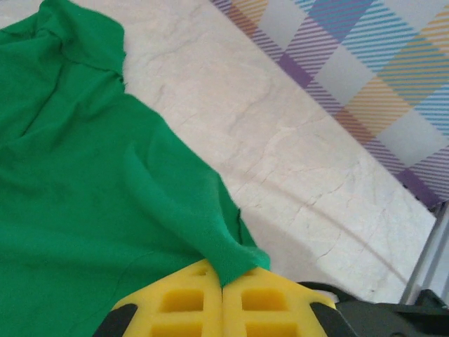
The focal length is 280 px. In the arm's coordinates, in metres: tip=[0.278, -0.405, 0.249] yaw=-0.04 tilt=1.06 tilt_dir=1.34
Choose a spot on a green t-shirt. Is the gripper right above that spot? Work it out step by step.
Green t-shirt: at (111, 206)
Spot straight below the gripper: (150, 320)
Gap right in the image: about -0.056 m
Gap up in the image: about 0.104 m
Image right, in the arm's axes = (cos(yaw), sin(yaw)) = (cos(-0.04), sin(-0.04)) = (0.999, -0.040)
Image up, in the arm's axes = (-sin(yaw), cos(yaw)) = (0.040, 0.999)
Move = gap right * image right + gap up * image up = -0.056 * (0.999, -0.040) + 0.104 * (0.040, 0.999) = (-0.052, 0.106) m
New position = tip + move = (0.278, -0.405) + (-0.052, 0.106) = (0.226, -0.299) m
Distance to move = sqrt((-0.052)^2 + 0.106^2) = 0.118 m
Lined up (within 0.02 m)? 0.118 >= 0.02, so no
